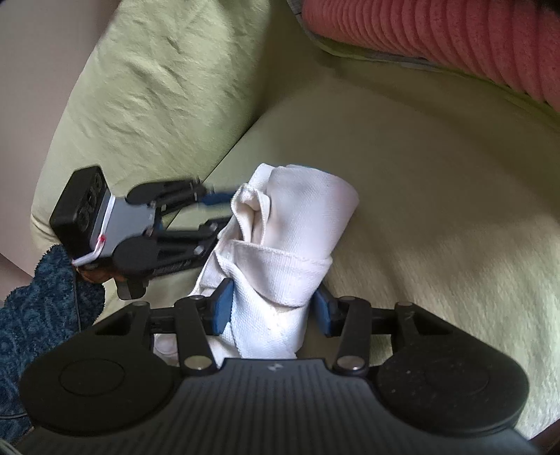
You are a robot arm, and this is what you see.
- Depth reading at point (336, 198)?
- Around 0.131 metres.
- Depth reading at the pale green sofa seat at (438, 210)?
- Around 0.134 metres.
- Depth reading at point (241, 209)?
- Around 0.151 metres.
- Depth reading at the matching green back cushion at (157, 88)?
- Around 0.425 metres.
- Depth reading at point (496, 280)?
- Around 0.089 metres.
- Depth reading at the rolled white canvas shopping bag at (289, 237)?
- Around 0.127 metres.
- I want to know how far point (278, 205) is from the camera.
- It's roughly 0.138 metres from the lens.
